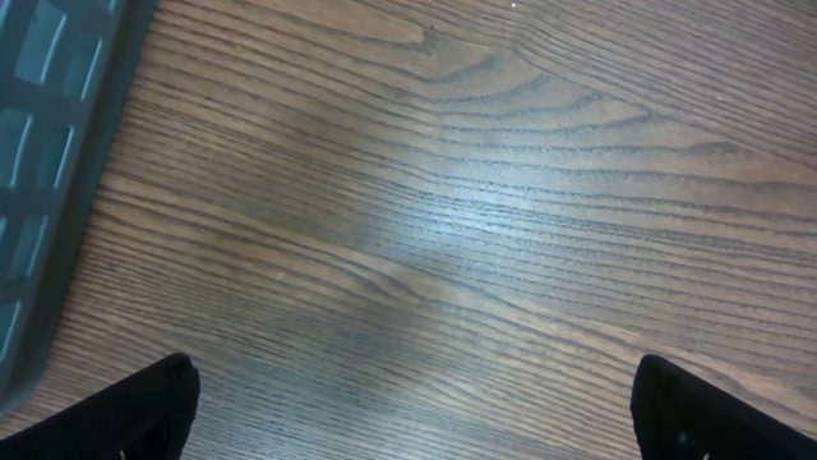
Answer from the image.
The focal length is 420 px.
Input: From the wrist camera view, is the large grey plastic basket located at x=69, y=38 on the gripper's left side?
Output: Yep
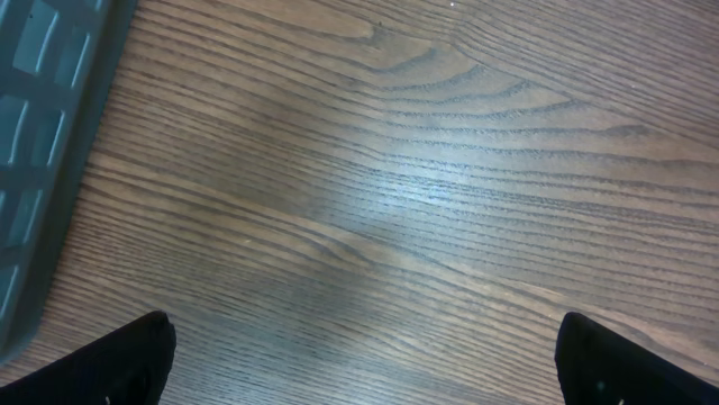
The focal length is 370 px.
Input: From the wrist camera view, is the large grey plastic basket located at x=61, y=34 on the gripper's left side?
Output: Yep
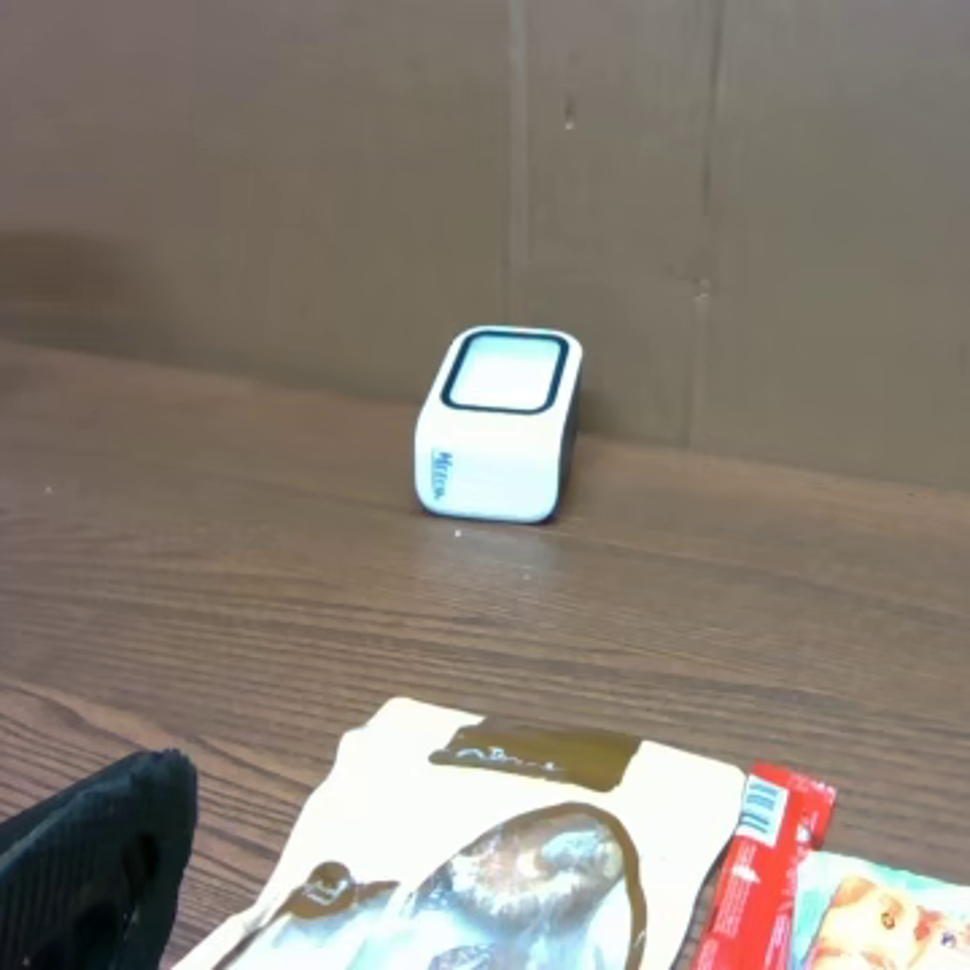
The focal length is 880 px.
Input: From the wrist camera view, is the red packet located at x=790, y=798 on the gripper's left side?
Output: Nope
